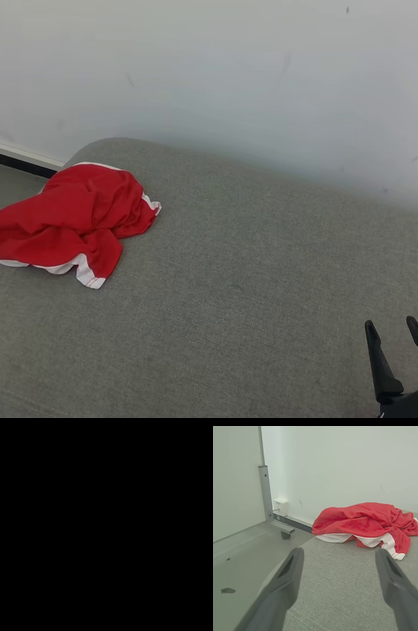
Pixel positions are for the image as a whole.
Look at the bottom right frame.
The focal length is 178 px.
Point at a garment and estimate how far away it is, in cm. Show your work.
Location: (367, 524)
Opposite edges: (320, 513), (410, 536)
Apparent size = sqrt((410 - 320)^2 + (536 - 513)^2) = 93 px
Real size: about 20.1 cm
Distance from the camera = focal length * real size / apparent size = 178 * 20.1 / 93 = 38.5 cm
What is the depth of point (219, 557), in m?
0.878
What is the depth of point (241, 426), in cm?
73.6
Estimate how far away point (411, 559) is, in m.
0.324
